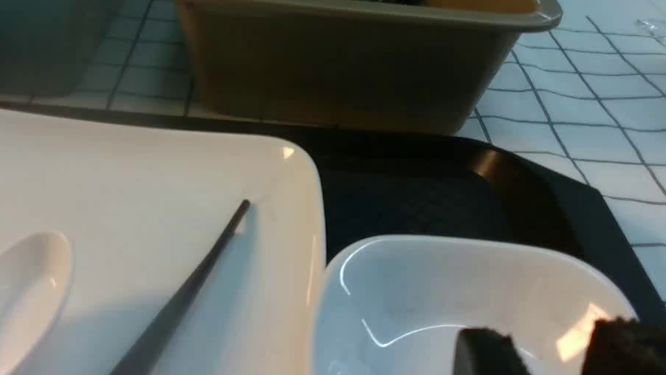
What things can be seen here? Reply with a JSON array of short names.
["white plate", "white dish", "dark thin handle", "white spoon", "black tray", "brown tub", "surface with grid lines"]
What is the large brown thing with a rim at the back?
A plastic tub
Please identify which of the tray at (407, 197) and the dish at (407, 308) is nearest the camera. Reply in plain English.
Looks like the dish.
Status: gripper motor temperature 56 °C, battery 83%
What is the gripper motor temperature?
56 °C
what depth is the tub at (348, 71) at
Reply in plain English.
Somewhere near 39.6cm.
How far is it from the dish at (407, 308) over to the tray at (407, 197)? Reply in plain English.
Roughly 9.3cm.
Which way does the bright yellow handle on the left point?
The thin handle on the left is dark, not bright yellow, and its tip points up and to the right.
